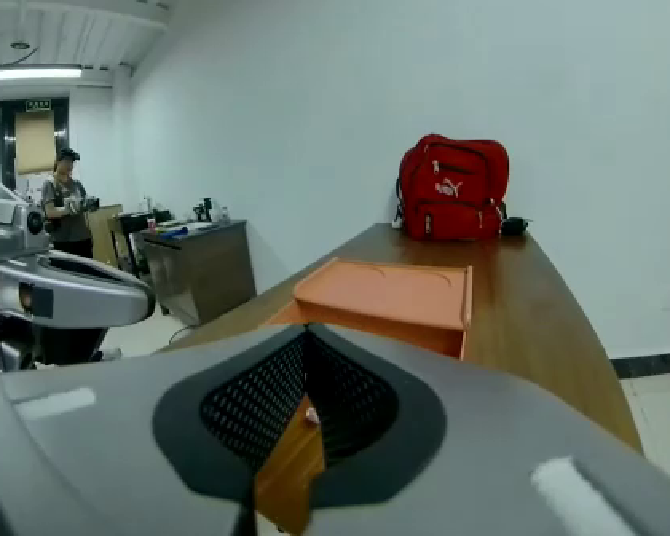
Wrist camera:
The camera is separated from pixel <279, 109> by 1.038m.
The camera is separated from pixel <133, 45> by 1.414m.
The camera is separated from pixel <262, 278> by 1.564m.
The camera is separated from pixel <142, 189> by 2.244m.
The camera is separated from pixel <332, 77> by 0.855m.
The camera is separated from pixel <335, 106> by 0.906m.
